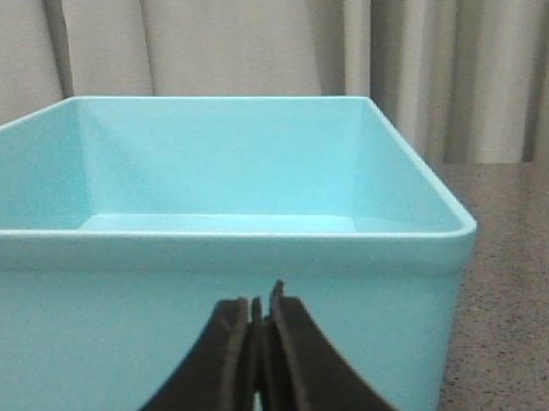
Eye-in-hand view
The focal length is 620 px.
depth check: pixel <189, 281> beyond pixel <499, 292>?
no
Depth-wise, which is further back, pixel <385, 138> or the blue box at <154, 299>? It may not be in the frame, in which case answer can't see it.
Pixel <385, 138> is deeper.
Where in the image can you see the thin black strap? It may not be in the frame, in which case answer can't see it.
can't see it
